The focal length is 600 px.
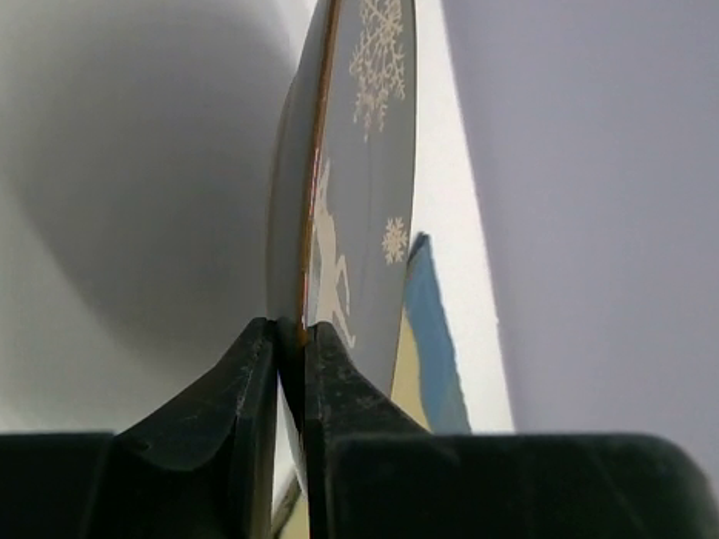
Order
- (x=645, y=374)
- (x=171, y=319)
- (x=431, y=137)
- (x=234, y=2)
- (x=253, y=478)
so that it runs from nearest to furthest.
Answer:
(x=253, y=478)
(x=171, y=319)
(x=234, y=2)
(x=431, y=137)
(x=645, y=374)

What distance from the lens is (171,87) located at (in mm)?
218

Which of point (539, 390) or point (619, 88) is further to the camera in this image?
point (539, 390)

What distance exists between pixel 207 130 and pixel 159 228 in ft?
0.158

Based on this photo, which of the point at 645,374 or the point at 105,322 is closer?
the point at 105,322

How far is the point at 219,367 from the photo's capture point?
108mm

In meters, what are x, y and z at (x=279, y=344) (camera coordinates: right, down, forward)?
(-0.017, 0.016, 0.129)

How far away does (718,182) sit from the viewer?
1.865ft

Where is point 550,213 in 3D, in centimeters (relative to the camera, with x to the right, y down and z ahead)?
(20.0, -5.9, 64.7)

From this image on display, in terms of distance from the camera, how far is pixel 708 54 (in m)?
0.509

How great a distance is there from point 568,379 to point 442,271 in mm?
335

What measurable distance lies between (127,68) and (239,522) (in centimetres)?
17.4

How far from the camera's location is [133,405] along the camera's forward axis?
0.205 metres

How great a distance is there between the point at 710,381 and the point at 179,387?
26.39 inches

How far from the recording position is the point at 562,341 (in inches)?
29.28

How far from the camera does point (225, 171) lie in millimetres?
249

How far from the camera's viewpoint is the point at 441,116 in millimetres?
539
